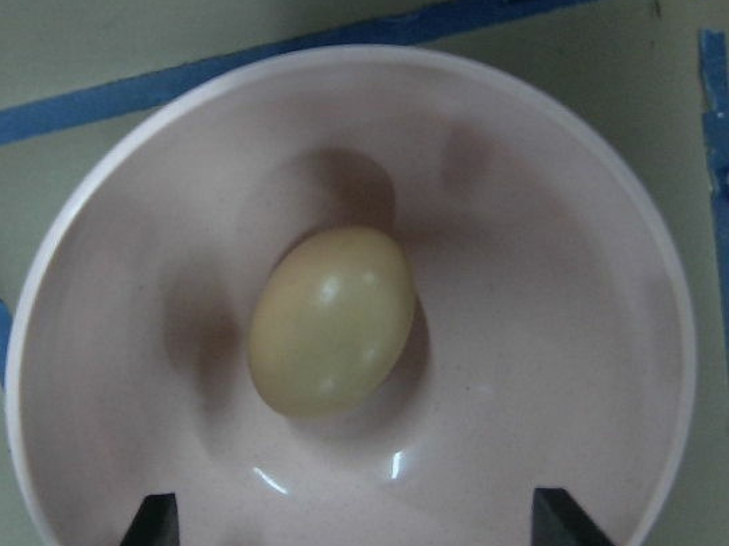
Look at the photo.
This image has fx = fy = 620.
Prompt: Which way should the bowl located at (545,373) slide to get farther from the centre of the photo, right or left?
Response: right

Prompt: In a vertically flipped version of this photo, is the bowl located at (545,373) on the right or left?
Response: right

